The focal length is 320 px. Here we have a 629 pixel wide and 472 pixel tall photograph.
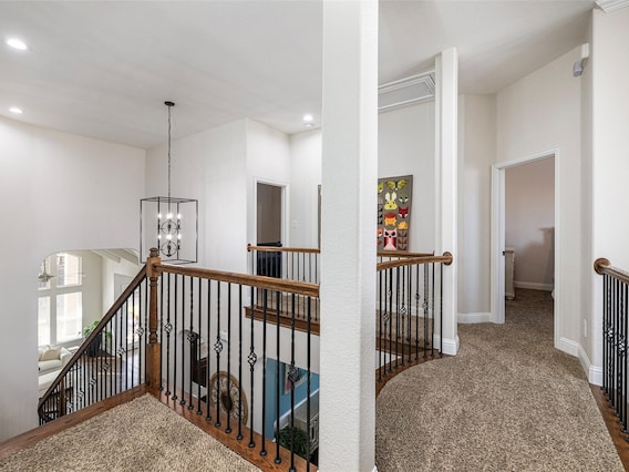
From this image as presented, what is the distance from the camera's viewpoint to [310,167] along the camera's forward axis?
17.9 feet

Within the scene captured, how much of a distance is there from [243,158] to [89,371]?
3453 mm

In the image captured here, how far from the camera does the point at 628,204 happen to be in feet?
8.35

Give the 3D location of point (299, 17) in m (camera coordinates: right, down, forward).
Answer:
(-0.13, -1.78, 2.60)

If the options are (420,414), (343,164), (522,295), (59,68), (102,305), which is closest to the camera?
(343,164)

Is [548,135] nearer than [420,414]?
No

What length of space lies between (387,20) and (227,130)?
3.21m

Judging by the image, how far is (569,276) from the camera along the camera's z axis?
3.25m

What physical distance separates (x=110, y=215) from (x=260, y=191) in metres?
2.97

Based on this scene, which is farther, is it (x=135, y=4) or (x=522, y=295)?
(x=522, y=295)

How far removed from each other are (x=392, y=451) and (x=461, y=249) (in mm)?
3068

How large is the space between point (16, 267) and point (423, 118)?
6.40 m

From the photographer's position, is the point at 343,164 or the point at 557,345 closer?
the point at 343,164

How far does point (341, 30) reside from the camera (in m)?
1.41

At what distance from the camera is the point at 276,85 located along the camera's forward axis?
12.6ft

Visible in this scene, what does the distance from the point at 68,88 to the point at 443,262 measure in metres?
4.70

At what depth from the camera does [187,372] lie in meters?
6.26

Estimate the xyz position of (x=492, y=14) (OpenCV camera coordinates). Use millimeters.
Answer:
(1415, -1769, 2626)

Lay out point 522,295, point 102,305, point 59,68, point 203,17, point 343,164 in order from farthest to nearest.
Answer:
point 102,305, point 522,295, point 59,68, point 203,17, point 343,164

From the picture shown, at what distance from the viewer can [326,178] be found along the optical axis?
1.45 m

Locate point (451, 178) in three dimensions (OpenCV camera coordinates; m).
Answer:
(1.31, -0.55, 3.15)

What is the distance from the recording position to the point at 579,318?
308cm

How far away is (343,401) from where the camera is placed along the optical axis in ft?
4.59
